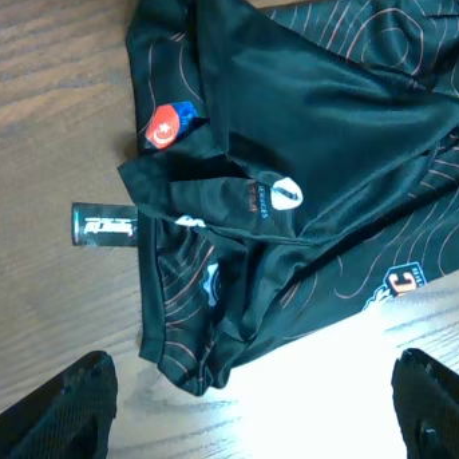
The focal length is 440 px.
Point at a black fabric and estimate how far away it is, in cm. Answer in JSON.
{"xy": [456, 103], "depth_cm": 29.7}
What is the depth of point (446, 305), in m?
0.343
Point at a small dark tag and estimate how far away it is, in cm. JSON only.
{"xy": [102, 222], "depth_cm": 31.3}
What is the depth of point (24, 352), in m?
0.319
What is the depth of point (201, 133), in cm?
28.9
